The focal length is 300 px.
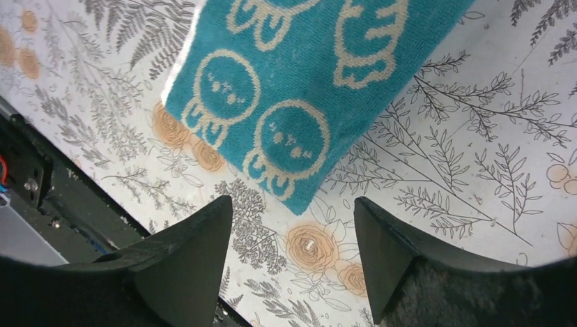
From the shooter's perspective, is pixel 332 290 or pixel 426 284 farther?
pixel 332 290

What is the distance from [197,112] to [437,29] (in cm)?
15.2

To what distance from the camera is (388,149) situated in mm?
184

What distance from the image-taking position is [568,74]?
0.141 metres

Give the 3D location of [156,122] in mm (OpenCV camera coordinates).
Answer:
(-109, -34, 250)

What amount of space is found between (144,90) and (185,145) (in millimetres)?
56

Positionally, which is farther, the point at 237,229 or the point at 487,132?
the point at 237,229

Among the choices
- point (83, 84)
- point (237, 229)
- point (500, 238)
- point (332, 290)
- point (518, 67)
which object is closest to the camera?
point (518, 67)

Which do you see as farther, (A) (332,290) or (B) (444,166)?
(A) (332,290)

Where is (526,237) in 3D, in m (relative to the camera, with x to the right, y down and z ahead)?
(0.135, 0.042, 0.167)

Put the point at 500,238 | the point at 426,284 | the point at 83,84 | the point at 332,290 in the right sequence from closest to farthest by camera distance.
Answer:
the point at 426,284 < the point at 500,238 < the point at 332,290 < the point at 83,84

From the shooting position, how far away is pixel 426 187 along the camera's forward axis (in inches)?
7.12

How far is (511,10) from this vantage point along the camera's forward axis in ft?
0.469

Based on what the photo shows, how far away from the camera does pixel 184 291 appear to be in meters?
0.085

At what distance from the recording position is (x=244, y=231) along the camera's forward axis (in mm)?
245

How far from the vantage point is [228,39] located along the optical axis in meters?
0.186

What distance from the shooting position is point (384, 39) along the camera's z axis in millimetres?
151

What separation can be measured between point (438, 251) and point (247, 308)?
0.230 metres

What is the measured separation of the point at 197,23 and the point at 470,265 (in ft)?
0.636

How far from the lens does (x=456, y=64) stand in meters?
0.158

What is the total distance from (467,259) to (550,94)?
128mm

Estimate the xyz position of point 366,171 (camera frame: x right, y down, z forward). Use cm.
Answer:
(5.0, 0.5, 19.3)
